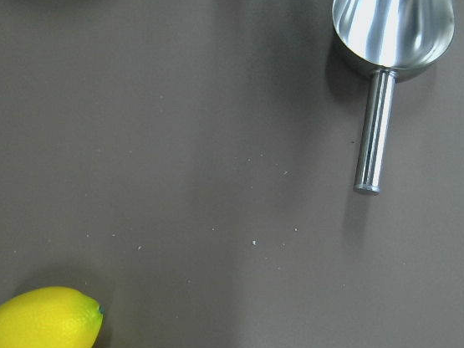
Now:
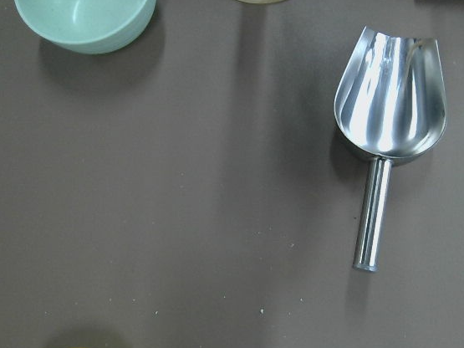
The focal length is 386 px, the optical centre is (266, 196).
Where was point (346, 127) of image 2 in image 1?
[345, 37]
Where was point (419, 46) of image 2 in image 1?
out of view
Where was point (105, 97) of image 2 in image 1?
[69, 9]
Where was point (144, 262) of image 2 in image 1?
[123, 194]
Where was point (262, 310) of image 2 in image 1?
[254, 242]
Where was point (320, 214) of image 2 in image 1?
[315, 139]
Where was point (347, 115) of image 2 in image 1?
[346, 23]
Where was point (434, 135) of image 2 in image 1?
[441, 46]
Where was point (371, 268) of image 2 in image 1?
[374, 188]
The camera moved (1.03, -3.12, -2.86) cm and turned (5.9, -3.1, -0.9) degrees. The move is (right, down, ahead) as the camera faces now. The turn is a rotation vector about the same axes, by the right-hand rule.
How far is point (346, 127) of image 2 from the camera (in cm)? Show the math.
Match in image 1: (345, 37)
Lens distortion: small
Without the rotation = (345, 37) rotated by (-5.9, 3.1, 0.9) degrees = (366, 81)
Parallax in y = 81 - 127 = -46 px
Pixels from centre = 81 - 196 = -115 px
Depth = (focal length × move down - pixels from centre × move ahead) / parallax = (386 × (-3.12) - (-115) × (-2.86)) / (-46) = (-1204.32 - 328.9) / (-46) = -1533.22 / (-46) = 33.3 cm
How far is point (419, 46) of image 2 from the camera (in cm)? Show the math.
Match in image 1: out of view, so can't triangulate
Depth ≈ 36.9 cm
